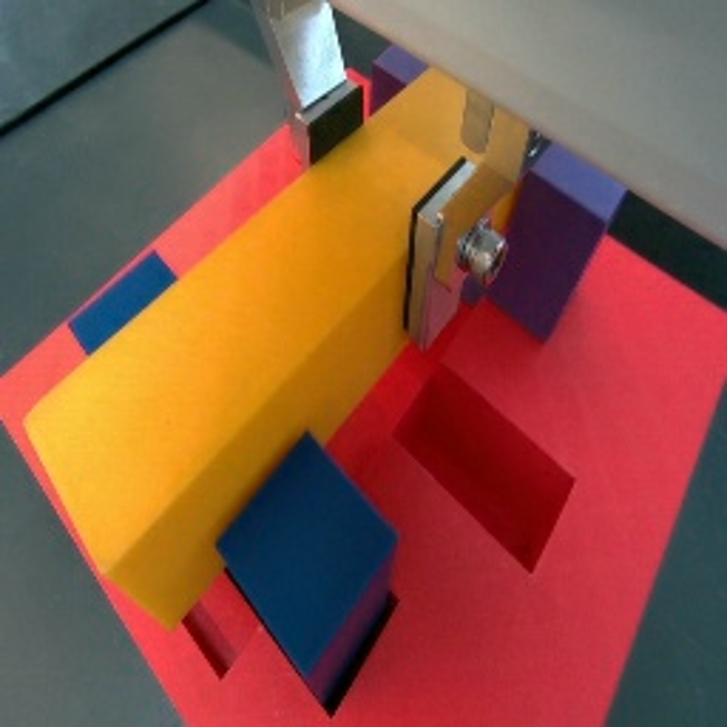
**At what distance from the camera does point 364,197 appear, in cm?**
approximately 12.5 cm

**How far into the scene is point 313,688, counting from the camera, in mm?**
approximately 106 mm

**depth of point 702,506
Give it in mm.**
approximately 215 mm

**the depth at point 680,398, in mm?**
approximately 177 mm

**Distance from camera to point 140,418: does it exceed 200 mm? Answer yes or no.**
no

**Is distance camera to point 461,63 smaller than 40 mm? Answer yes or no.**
no

